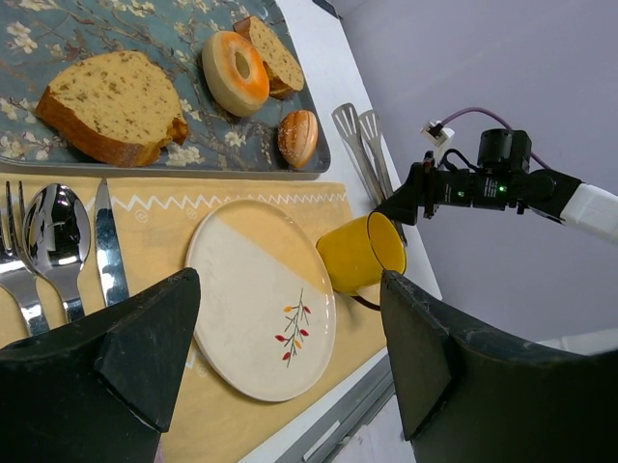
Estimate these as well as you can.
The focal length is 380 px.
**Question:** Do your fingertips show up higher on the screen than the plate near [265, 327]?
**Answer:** Yes.

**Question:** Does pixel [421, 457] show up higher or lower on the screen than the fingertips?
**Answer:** Pixel [421, 457] is lower in the image.

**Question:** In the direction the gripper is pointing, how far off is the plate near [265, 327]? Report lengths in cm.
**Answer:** 8.4 centimetres from the fingertips.

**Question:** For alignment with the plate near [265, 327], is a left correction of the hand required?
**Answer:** Yes

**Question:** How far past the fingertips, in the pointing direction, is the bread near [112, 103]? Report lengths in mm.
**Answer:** 179 millimetres in the pointing direction.

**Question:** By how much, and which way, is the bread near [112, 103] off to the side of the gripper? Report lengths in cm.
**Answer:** Roughly 14.2 centimetres to the left for the bread near [112, 103].

